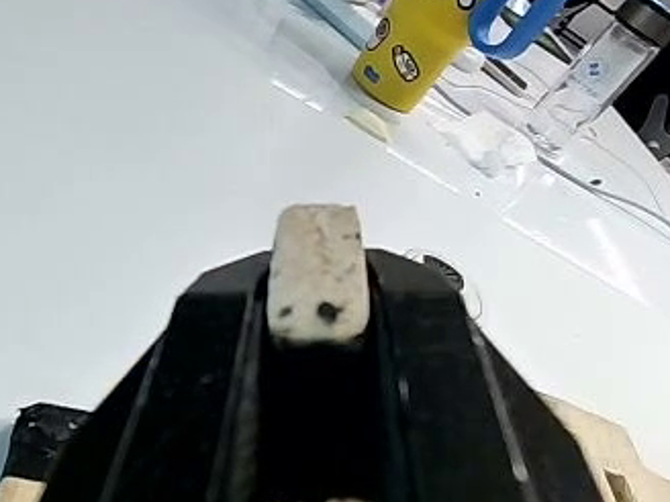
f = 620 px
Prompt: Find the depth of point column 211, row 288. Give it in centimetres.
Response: 7.7 centimeters from the camera.

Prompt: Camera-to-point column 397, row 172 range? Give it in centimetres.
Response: Around 44.5 centimeters.

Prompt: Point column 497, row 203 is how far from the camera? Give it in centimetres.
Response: I'd say 51.2 centimeters.

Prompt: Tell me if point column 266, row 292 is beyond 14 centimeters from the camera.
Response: No

